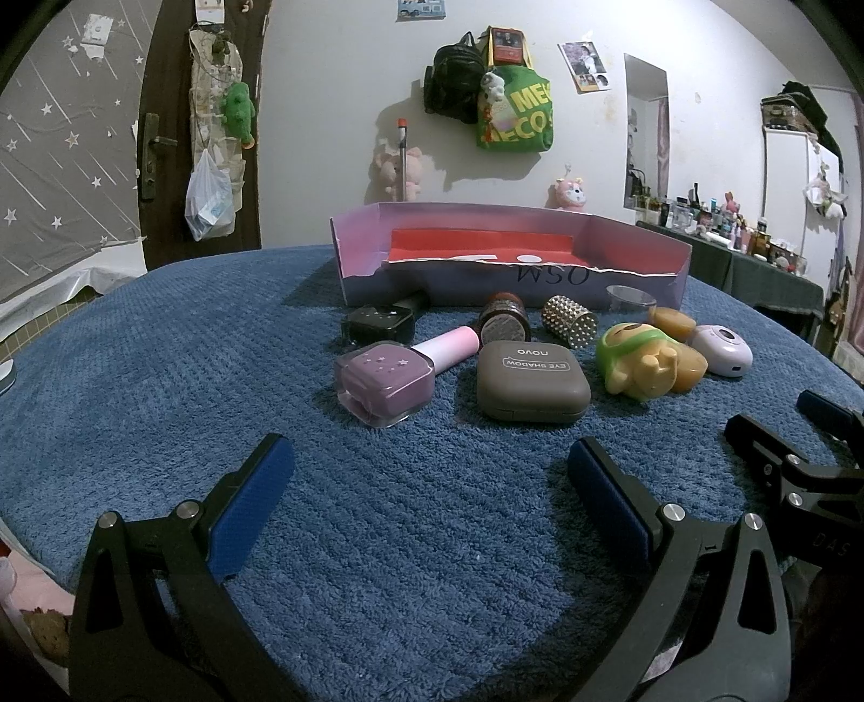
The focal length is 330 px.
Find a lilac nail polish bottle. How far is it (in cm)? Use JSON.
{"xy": [385, 381], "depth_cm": 12.7}
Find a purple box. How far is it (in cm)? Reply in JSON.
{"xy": [616, 252], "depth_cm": 36.6}
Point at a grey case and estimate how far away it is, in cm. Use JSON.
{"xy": [526, 381], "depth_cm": 12.9}
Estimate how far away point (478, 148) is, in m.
1.24
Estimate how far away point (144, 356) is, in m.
0.17
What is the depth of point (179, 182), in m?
0.72
